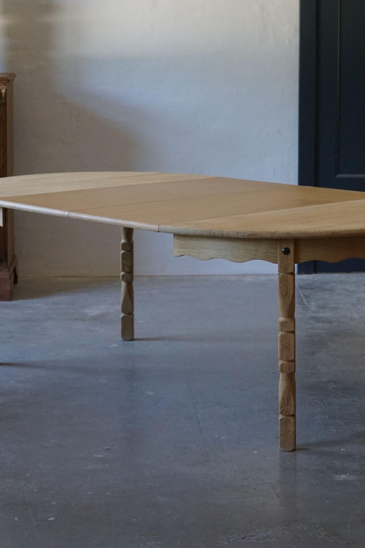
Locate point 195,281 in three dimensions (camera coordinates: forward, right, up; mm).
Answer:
(5624, 78, -46)

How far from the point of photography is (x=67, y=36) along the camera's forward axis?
218 inches

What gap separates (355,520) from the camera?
256cm

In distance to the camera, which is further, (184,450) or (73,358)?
(73,358)

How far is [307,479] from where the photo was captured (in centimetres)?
283

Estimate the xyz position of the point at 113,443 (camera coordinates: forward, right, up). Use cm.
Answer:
(313, -24, -57)

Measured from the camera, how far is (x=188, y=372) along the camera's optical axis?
3.86 metres

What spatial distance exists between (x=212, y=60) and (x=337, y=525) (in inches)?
145

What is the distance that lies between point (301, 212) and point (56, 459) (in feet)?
3.81

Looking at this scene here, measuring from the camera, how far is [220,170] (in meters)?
5.73

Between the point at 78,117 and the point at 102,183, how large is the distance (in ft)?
6.08

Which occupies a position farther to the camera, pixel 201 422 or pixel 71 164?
pixel 71 164

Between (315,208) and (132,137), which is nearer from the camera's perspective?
(315,208)

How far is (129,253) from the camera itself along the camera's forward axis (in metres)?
4.19

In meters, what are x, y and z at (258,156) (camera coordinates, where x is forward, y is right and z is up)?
(5.73, 0.48, 0.74)

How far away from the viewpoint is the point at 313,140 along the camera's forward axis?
5673 mm

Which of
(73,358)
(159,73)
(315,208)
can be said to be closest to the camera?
(315,208)

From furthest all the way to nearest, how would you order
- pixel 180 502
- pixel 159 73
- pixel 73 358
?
1. pixel 159 73
2. pixel 73 358
3. pixel 180 502

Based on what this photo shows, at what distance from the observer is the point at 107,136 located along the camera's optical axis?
5666 millimetres

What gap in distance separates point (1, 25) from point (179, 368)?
2717mm

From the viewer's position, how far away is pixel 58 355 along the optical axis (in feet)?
13.5

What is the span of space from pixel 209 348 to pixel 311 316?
0.79 meters

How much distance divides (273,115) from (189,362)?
2251mm
